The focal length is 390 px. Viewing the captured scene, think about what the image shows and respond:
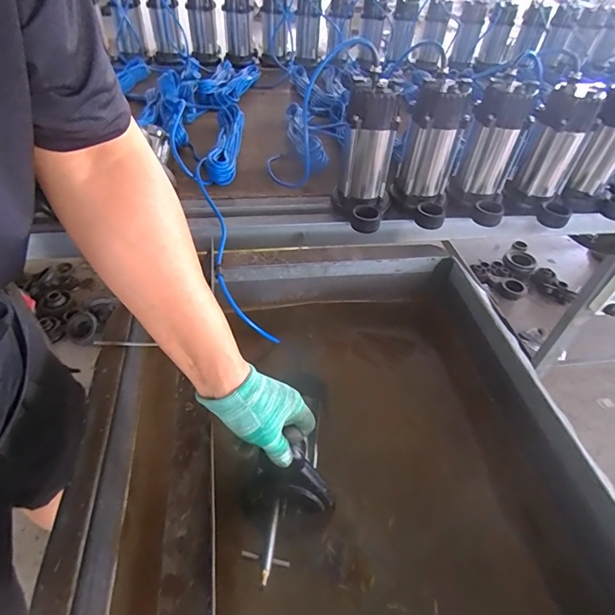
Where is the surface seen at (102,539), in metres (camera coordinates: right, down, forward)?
(-0.211, 0.239, 0.399)

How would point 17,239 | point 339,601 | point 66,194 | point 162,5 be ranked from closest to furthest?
point 17,239
point 66,194
point 339,601
point 162,5

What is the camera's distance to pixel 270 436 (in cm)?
40.1

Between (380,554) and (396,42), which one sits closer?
(380,554)

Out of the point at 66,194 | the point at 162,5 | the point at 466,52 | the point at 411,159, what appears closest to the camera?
the point at 66,194

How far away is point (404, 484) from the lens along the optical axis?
591 mm

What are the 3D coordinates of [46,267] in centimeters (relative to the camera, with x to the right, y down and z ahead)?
(-106.6, -16.5, 158.4)

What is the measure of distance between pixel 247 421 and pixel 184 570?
138mm

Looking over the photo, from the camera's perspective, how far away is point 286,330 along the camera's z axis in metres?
0.72

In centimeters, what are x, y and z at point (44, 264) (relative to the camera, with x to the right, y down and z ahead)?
(-106.4, -17.6, 156.9)

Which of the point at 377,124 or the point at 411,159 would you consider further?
the point at 411,159

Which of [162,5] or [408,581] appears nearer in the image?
[408,581]

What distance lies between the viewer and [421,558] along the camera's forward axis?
1.747ft

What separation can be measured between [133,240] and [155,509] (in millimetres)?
448

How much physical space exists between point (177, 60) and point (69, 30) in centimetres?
133.1

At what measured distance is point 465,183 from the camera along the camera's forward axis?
833mm

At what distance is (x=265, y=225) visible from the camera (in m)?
0.76

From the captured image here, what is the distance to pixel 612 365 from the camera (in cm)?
145.2

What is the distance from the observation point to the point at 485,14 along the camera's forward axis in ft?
4.64

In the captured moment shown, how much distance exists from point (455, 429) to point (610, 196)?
1.964ft

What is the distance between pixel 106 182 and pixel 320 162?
0.65 meters

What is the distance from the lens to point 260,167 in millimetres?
909

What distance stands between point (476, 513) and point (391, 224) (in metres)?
0.52
